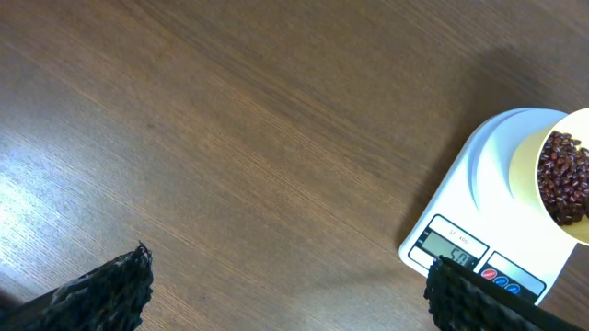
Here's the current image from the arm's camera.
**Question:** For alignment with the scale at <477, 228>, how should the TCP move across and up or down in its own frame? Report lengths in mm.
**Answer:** right by 189, then down by 121

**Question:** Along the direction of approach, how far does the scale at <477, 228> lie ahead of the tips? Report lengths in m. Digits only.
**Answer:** 0.177

